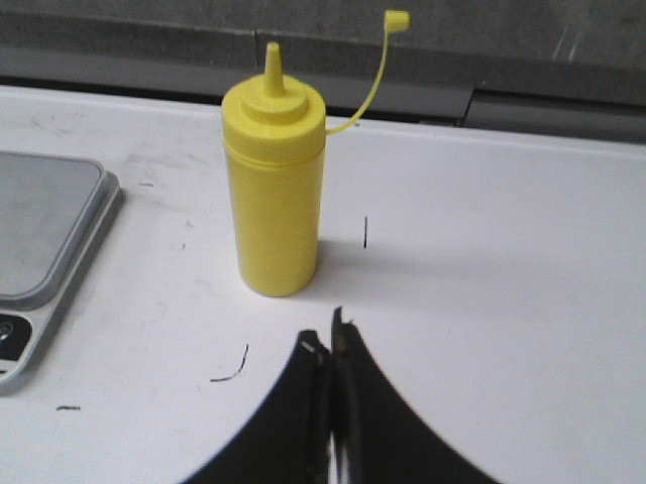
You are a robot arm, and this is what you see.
Check whether the distance from the camera to point (228, 416) exceeds 80cm. Yes or no?
Answer: no
Check whether the distance from the camera to point (584, 104) exceeds 22cm. Yes or no?
Answer: yes
Check whether the distance from the camera to point (529, 85) exceeds 40cm. Yes or no?
Answer: yes
Check whether the distance from the camera to point (209, 293) exceeds 57cm. Yes or no?
Answer: no
Check whether the distance from the camera to point (177, 448) exceeds 50cm. Yes or no?
Answer: no
